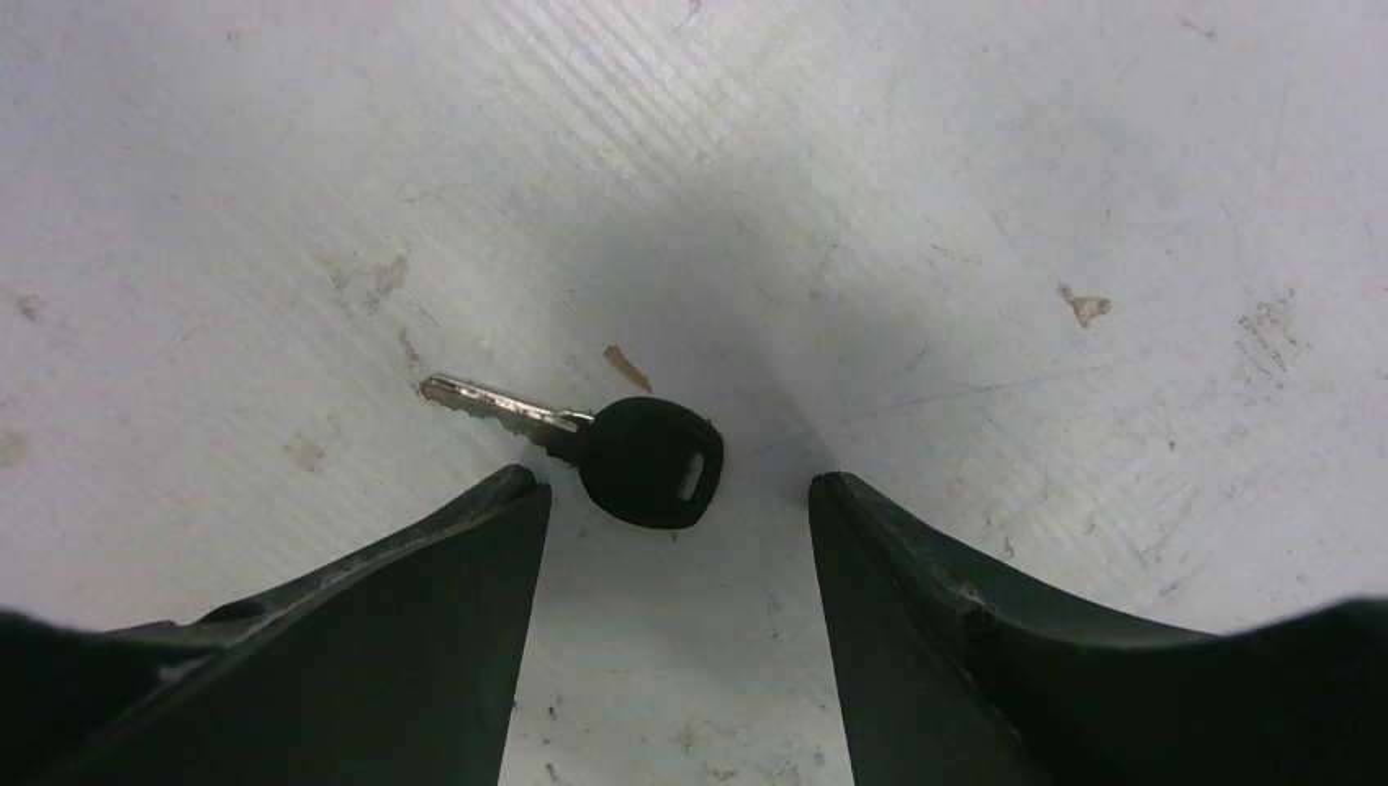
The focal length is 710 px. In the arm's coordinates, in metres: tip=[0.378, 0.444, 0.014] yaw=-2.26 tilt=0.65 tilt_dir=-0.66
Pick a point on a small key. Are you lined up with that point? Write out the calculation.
Small key: at (644, 449)
Where the gripper would land if it went straight down: (674, 478)
Offset right in the image ≈ -0.006 m
Offset up in the image ≈ 0.007 m
Image right, in the arm's axes = (cos(yaw), sin(yaw)) = (cos(-2.26), sin(-2.26)) = (-0.636, -0.772)
Image up, in the arm's axes = (-sin(yaw), cos(yaw)) = (0.772, -0.636)
Move = offset right * image right + offset up * image up = -0.006 * (-0.636, -0.772) + 0.007 * (0.772, -0.636) = (0.009, 0.000) m
Goal = tip + move = (0.378, 0.444) + (0.009, 0.000) = (0.387, 0.444) m
Distance to move = sqrt(0.009^2 + 0.000^2) = 0.009 m
Lined up (within 0.02 m)? 0.009 < 0.02, so yes
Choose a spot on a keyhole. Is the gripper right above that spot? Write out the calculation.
Keyhole: at (696, 459)
Where the gripper would land if it went straight down: (674, 478)
Offset right in the image ≈ 0.005 m
Offset up in the image ≈ 0.005 m
Image right, in the arm's axes = (cos(yaw), sin(yaw)) = (cos(-2.26), sin(-2.26)) = (-0.636, -0.772)
Image up, in the arm's axes = (-sin(yaw), cos(yaw)) = (0.772, -0.636)
Move = offset right * image right + offset up * image up = 0.005 * (-0.636, -0.772) + 0.005 * (0.772, -0.636) = (0.001, -0.007) m
Goal = tip + move = (0.378, 0.444) + (0.001, -0.007) = (0.379, 0.437) m
Distance to move = sqrt(0.001^2 + (-0.007)^2) = 0.007 m
Lined up (within 0.02 m)? 0.007 < 0.02, so yes
